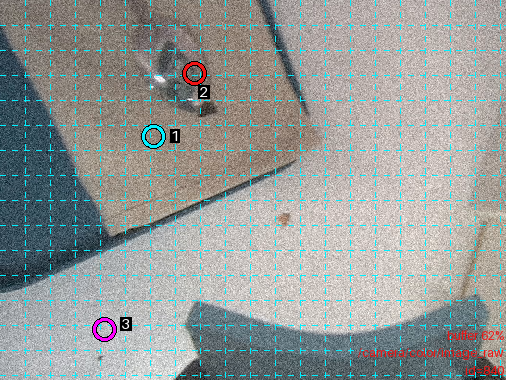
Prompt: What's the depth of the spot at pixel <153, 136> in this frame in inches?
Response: It's roughly 9.2 inches from the lens.

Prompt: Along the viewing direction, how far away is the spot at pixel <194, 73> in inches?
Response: It's roughly 9.2 inches from the lens.

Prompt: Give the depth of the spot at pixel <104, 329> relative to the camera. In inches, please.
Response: The spot at pixel <104, 329> sits about 9.5 inches away.

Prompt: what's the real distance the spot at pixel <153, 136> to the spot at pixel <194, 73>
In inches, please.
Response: Straight line: 1.9 inches.

